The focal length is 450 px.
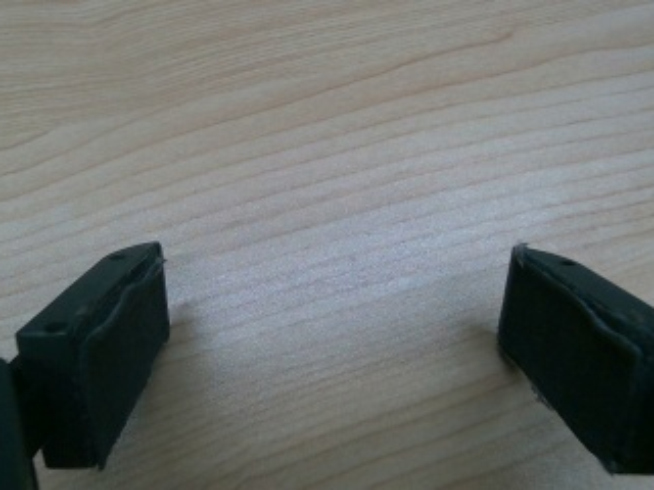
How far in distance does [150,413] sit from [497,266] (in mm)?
95

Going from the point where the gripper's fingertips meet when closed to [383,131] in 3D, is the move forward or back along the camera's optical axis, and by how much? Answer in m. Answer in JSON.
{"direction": "forward", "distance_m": 0.026}

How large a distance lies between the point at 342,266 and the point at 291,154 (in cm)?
3.9

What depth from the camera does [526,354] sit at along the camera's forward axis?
8.7cm

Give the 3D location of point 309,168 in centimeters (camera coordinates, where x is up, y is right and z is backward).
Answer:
(2.3, -0.5, -13.2)

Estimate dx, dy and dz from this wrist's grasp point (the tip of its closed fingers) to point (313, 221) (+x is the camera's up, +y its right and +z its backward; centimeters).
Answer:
(1.4, -0.5, -1.0)

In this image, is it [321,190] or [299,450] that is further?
[321,190]

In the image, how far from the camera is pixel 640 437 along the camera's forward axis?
65mm

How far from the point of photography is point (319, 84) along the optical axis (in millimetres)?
147

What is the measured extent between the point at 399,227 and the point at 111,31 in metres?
0.12

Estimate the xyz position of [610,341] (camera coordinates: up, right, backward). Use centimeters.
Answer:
(-1.4, 4.0, -6.6)

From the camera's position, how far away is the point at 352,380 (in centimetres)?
10.6

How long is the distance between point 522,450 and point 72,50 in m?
0.18

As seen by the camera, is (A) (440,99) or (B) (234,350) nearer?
(B) (234,350)

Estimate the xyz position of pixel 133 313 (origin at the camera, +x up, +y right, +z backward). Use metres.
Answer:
(-0.012, -0.034, -0.076)

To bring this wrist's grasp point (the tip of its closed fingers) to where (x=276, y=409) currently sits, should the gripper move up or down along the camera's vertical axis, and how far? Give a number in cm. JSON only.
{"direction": "down", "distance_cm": 3.0}

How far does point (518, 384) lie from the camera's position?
0.11m

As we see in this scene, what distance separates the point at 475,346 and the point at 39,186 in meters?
0.13

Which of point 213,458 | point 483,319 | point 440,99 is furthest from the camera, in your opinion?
point 440,99

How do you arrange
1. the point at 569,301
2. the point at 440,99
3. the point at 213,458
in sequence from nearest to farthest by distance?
the point at 569,301, the point at 213,458, the point at 440,99

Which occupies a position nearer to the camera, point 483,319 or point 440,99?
point 483,319

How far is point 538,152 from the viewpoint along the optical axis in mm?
141

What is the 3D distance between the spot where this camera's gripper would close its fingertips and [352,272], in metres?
0.007

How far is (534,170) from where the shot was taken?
0.14 m

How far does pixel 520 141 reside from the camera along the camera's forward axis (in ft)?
0.47

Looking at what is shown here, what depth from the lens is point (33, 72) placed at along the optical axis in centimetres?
14.1
